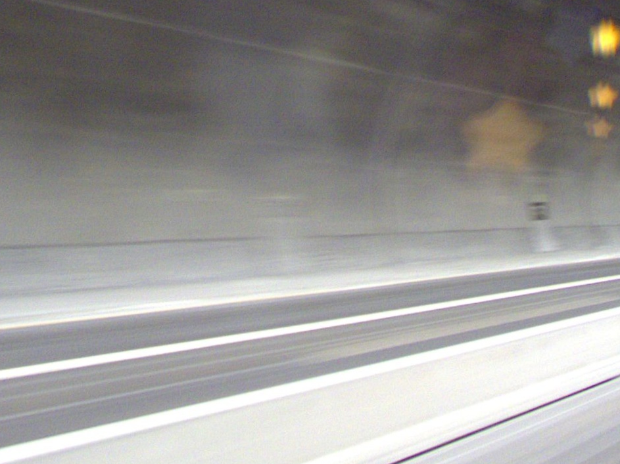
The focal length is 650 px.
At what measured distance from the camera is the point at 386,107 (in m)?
14.2

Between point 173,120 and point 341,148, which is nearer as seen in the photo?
point 173,120

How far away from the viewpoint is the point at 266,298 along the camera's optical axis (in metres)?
10.3

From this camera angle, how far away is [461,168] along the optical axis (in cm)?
1663

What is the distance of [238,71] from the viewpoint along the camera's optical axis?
37.3 ft

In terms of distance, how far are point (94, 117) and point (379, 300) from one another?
204 inches

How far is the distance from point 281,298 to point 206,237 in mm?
2020

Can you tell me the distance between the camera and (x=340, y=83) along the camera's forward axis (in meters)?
13.0

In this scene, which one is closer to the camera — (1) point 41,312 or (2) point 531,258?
(1) point 41,312

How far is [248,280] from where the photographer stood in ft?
37.3

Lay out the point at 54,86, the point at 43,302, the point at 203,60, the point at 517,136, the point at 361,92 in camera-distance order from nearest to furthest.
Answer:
the point at 43,302 < the point at 54,86 < the point at 203,60 < the point at 361,92 < the point at 517,136

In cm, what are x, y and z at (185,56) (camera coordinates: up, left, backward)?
(280, 207, -1057)

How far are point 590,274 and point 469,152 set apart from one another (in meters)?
4.25

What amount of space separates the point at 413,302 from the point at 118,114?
5386 millimetres

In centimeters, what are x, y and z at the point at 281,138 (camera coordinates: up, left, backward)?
(174, 55, -1255)

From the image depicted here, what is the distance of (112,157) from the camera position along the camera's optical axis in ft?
33.8

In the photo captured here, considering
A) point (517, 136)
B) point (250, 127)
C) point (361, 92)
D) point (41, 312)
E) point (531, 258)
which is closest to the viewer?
point (41, 312)

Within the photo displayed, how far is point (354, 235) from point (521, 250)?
638 centimetres

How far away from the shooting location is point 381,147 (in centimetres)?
1451

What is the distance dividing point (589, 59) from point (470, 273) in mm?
7716

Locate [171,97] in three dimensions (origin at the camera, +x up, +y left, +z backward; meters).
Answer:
(2.17, 2.32, -10.75)

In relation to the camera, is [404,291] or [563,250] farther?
[563,250]

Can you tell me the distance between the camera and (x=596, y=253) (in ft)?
61.4
